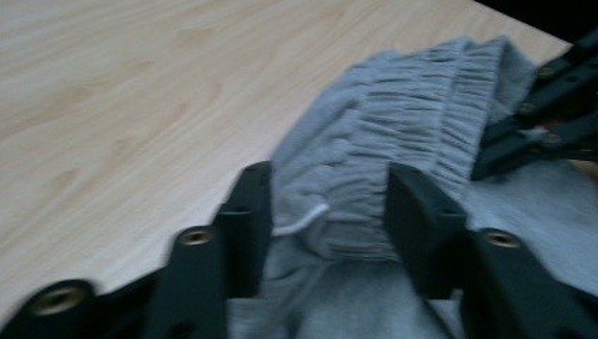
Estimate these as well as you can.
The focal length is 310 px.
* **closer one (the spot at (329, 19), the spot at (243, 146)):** the spot at (243, 146)
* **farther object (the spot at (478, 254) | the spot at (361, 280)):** the spot at (361, 280)
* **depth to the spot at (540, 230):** 19.2 cm
